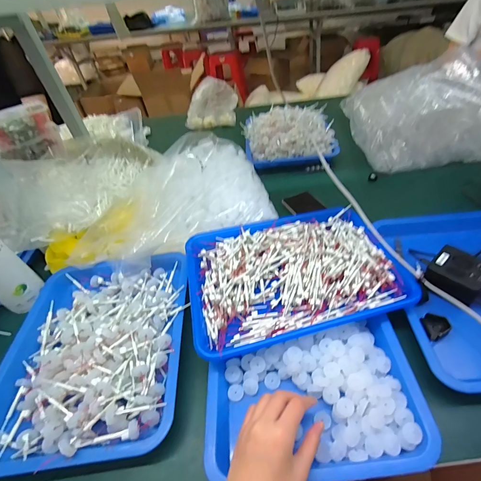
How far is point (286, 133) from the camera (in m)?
0.819
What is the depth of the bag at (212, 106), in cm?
105.6
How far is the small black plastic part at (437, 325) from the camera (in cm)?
43.0
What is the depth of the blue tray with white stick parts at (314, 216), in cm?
47.8
